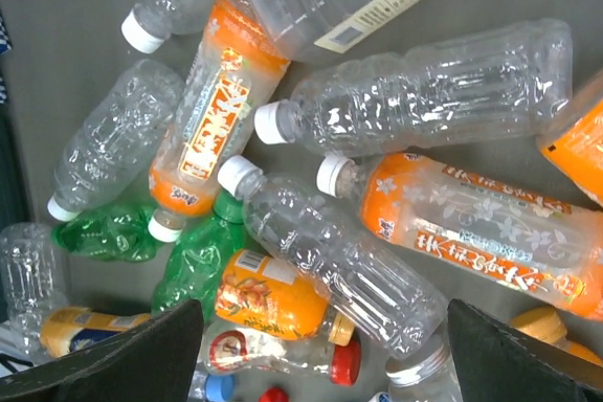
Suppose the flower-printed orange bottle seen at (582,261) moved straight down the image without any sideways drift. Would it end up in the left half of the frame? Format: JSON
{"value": "no"}
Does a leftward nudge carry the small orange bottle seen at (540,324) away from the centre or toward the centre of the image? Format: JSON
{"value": "toward the centre"}
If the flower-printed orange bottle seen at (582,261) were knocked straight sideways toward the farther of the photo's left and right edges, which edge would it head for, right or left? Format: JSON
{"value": "left"}
